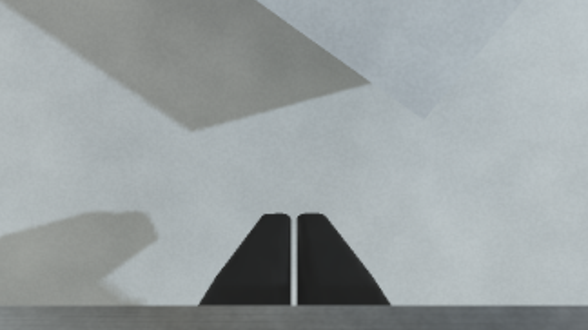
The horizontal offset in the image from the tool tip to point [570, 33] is 0.063 m to the right.
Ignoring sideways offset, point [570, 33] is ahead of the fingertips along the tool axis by 0.033 m.
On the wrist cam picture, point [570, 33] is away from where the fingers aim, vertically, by 0.030 m up.
